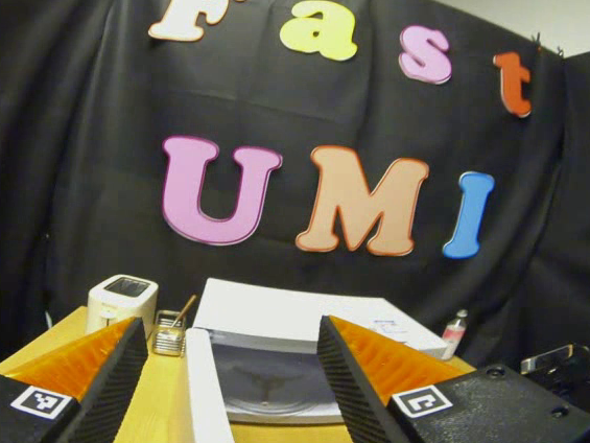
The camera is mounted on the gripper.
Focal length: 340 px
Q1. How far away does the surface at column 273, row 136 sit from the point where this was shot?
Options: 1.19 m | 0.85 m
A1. 0.85 m

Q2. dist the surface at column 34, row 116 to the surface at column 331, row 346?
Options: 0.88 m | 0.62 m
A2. 0.88 m

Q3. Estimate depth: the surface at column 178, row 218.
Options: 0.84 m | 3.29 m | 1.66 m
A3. 0.84 m

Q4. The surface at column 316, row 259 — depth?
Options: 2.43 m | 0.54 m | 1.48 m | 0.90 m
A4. 0.90 m

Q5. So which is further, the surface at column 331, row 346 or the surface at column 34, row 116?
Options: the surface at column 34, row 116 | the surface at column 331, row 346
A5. the surface at column 34, row 116

